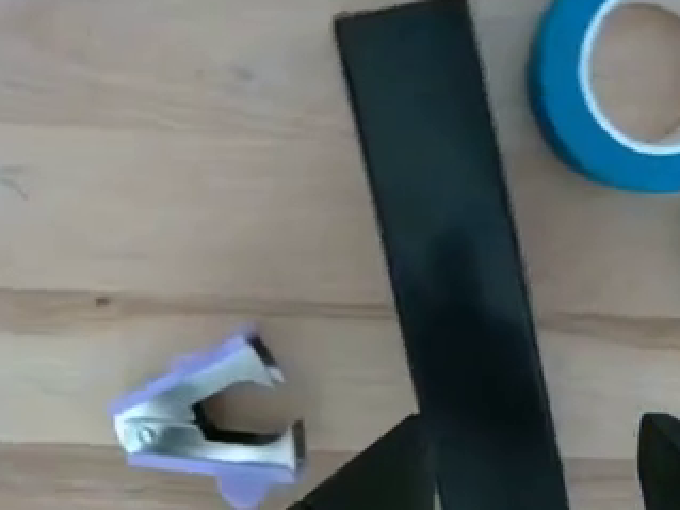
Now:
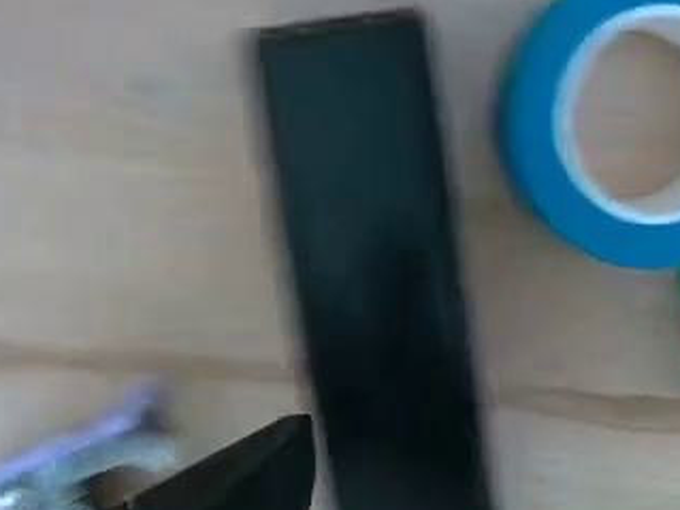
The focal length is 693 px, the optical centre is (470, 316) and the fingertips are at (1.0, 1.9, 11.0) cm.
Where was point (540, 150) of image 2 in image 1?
[568, 103]
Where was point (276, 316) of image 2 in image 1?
[346, 262]
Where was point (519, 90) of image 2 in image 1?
[545, 56]
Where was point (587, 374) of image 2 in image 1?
[615, 299]
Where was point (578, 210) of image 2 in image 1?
[601, 146]
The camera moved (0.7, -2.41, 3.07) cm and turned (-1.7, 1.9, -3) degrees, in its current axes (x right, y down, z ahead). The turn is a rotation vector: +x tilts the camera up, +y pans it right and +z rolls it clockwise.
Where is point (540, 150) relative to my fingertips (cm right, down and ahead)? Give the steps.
Match in image 1: (568, 103)
Lens distortion: small
With the camera's turn undone = (568, 103) rotated by (1.7, -1.9, 3) degrees = (557, 86)
Parallax in y = 86 - 150 = -64 px
Pixels from centre = 86 - 316 = -230 px
Depth = (focal length * move down - pixels from centre * move ahead) / parallax = (693 * (-2.41) - (-230) * 3.07) / (-64) = (-1670.13 - (-706.1)) / (-64) = -964.03 / (-64) = 15.1 cm
Right of the camera = (x - centre x) * depth / focal length = (540 - 470) * 15.1 / 693 = 1.5 cm
Down from the camera = (y - centre y) * depth / focal length = (150 - 316) * 15.1 / 693 = -3.6 cm
From the fingertips = (right, down, depth) - fingertips = (1.5, -3.6, 15.1) - (1.0, 1.9, 11.0) = (0.5, -5.5, 4.1) cm
If I closed now, would that point be between the fingertips? no
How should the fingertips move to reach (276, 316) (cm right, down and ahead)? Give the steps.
Match in image 1: (346, 262)
Lens distortion: small
With the camera's turn undone = (346, 262) rotated by (1.7, -1.9, 3) degrees = (325, 234)
Parallax in y = 234 - 316 = -82 px
Pixels from centre = 234 - 316 = -82 px
Depth = (focal length * move down - pixels from centre * move ahead) / parallax = (693 * (-2.41) - (-82) * 3.07) / (-82) = (-1670.13 - (-251.74)) / (-82) = -1418.39 / (-82) = 17.3 cm
Right of the camera = (x - centre x) * depth / focal length = (276 - 470) * 17.3 / 693 = -4.8 cm
Down from the camera = (y - centre y) * depth / focal length = (316 - 316) * 17.3 / 693 = 0.0 cm
From the fingertips = (right, down, depth) - fingertips = (-4.8, 0.0, 17.3) - (1.0, 1.9, 11.0) = (-5.8, -1.9, 6.3) cm
If I closed now, would that point be between the fingertips? no
